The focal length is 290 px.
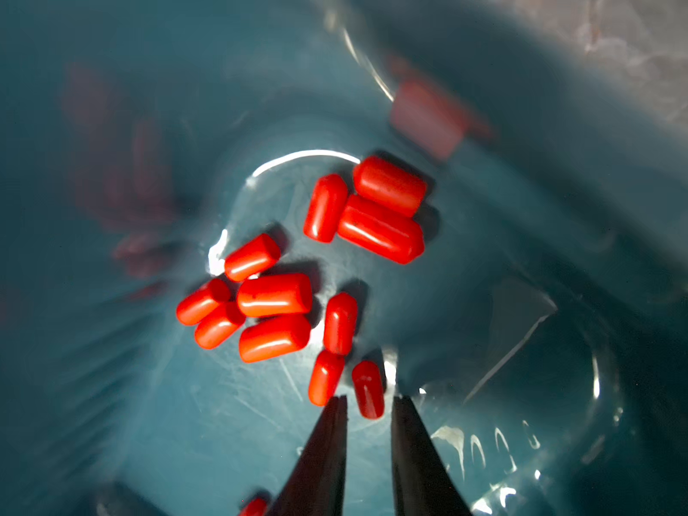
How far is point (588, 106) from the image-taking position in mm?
68

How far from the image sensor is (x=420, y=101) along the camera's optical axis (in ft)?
0.248

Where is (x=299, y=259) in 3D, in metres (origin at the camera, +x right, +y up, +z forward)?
(-0.014, 0.000, 0.096)

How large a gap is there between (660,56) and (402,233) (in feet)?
0.235

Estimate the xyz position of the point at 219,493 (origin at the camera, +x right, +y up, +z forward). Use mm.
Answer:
(-56, -100, 138)

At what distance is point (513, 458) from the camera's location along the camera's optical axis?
0.098 metres

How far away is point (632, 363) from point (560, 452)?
36 mm

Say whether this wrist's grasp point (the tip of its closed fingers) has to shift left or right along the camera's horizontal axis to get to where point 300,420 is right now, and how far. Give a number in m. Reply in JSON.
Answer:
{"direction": "left", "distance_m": 0.024}

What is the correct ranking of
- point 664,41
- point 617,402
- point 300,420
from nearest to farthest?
point 664,41
point 617,402
point 300,420

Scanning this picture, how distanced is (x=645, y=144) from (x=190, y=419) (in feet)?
0.581

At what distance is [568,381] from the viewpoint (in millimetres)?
85

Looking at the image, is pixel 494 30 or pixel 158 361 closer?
pixel 494 30

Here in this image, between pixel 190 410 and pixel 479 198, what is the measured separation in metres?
0.134

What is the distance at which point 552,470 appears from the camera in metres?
0.094

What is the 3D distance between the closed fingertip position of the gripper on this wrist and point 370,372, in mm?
13

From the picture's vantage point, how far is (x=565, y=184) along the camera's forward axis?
7.3 cm

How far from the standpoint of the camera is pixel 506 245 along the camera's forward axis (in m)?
0.080

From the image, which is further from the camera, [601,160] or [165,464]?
[165,464]

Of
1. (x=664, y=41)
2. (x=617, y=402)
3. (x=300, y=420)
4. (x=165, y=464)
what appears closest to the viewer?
(x=664, y=41)

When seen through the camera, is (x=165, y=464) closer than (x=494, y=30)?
No

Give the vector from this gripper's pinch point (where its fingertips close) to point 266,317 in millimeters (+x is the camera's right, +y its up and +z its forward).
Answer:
(-34, 30, 6)

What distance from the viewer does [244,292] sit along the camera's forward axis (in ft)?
0.310

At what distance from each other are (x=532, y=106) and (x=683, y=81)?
0.034 meters

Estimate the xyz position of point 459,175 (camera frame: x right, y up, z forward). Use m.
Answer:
(0.033, 0.022, 0.078)

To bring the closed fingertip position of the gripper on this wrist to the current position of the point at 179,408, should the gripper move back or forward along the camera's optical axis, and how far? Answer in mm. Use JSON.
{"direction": "forward", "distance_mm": 31}

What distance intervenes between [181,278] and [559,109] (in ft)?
0.407

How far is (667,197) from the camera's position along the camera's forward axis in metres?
0.069
